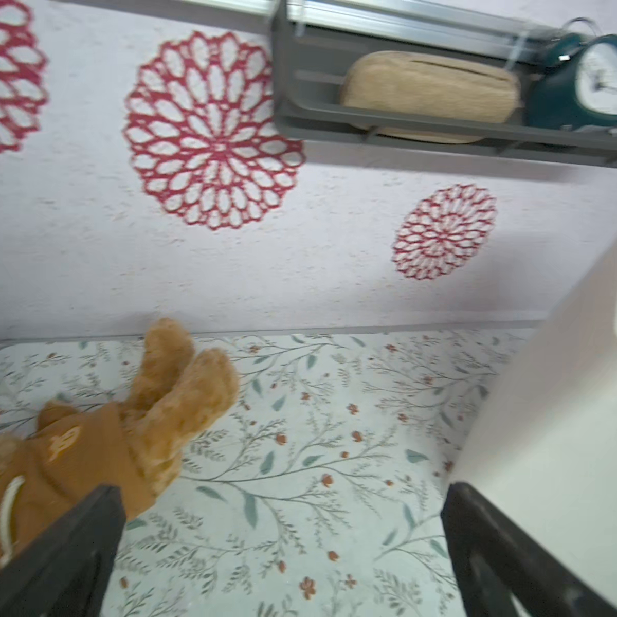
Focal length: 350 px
Question: Would you say the brown plush bear at (x=78, y=455) is less than 100 millimeters from the gripper's fingertips?
Answer: No

